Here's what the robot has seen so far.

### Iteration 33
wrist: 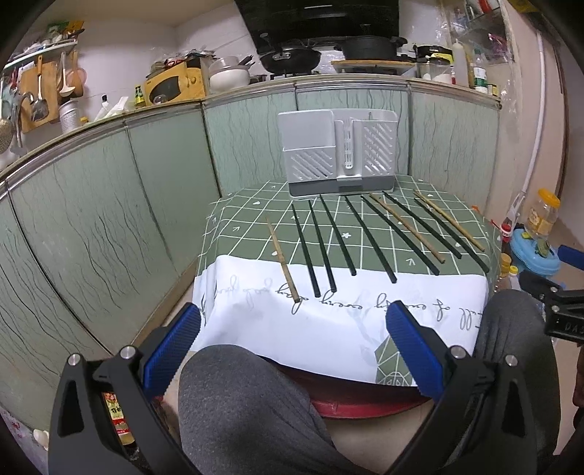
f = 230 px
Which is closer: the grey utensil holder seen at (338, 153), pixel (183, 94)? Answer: The grey utensil holder seen at (338, 153).

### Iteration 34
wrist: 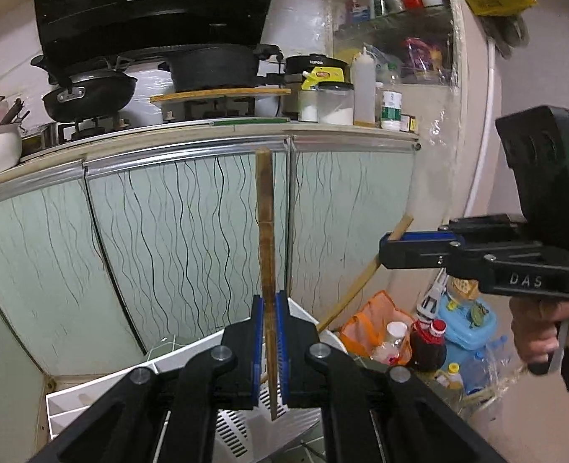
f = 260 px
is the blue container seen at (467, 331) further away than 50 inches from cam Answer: No.
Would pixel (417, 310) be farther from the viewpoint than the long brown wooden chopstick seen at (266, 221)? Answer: Yes.
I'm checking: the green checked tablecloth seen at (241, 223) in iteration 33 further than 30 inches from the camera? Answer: No.

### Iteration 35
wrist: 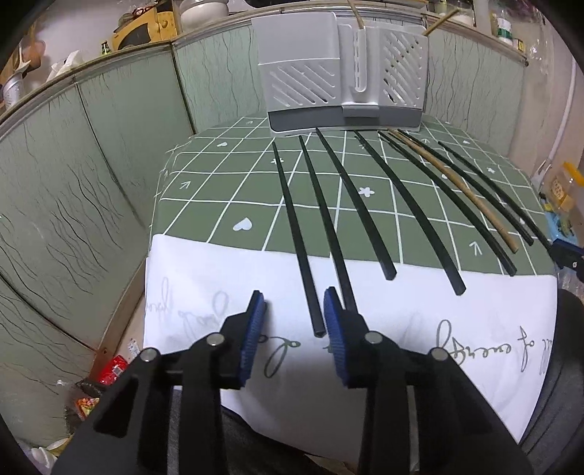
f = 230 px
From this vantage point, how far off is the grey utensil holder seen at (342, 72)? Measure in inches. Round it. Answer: Around 9 inches.
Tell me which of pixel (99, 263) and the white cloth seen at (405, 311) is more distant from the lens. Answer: Pixel (99, 263).
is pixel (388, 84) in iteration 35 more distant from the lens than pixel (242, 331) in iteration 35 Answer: Yes.

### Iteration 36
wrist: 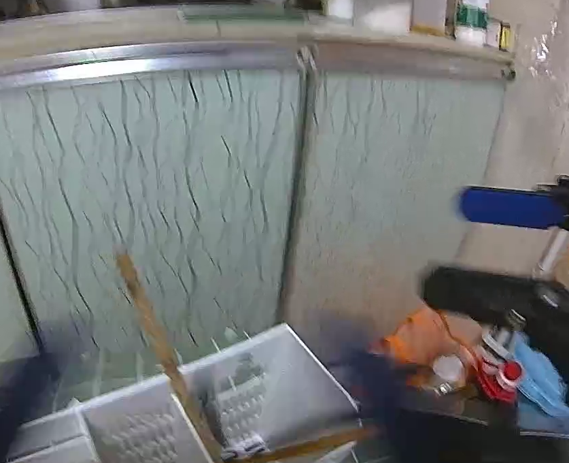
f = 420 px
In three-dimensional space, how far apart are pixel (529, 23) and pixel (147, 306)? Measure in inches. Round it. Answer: Around 30 inches.

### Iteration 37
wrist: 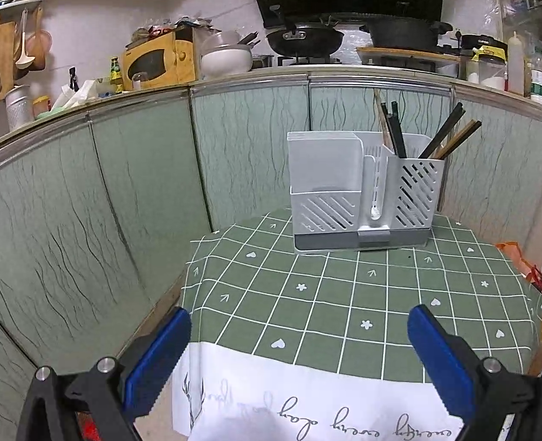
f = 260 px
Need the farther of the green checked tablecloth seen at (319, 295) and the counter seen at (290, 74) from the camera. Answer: The counter.
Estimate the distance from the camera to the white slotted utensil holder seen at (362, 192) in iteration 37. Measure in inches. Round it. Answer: Around 15 inches.
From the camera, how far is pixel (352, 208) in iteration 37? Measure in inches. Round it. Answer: Around 15 inches.
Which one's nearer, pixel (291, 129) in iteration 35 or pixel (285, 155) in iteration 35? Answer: Pixel (285, 155) in iteration 35.
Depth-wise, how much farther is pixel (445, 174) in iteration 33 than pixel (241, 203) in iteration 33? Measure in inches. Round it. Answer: Around 11 inches.
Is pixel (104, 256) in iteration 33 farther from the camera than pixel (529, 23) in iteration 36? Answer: No.
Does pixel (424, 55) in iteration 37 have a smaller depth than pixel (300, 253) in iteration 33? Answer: No.
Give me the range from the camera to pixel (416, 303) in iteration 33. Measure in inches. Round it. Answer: Around 9 inches.
